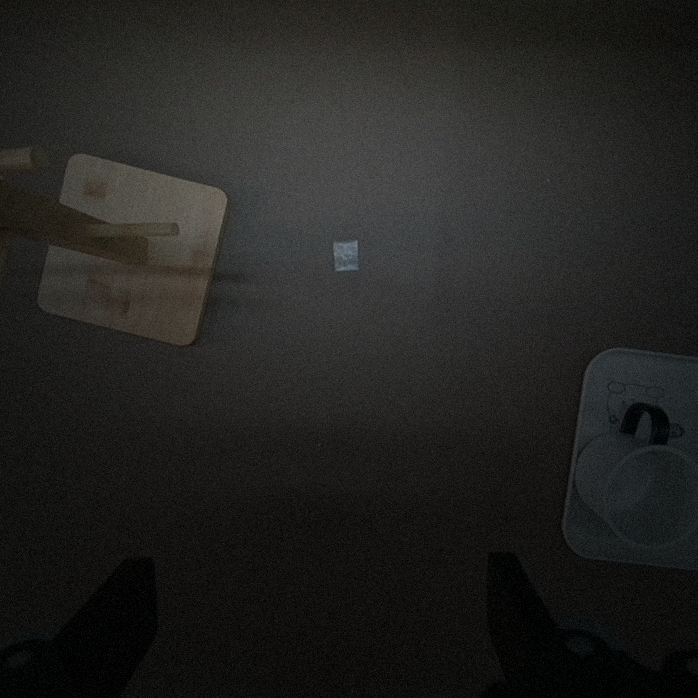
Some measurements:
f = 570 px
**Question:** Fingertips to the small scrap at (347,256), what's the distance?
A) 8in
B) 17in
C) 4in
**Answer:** B)

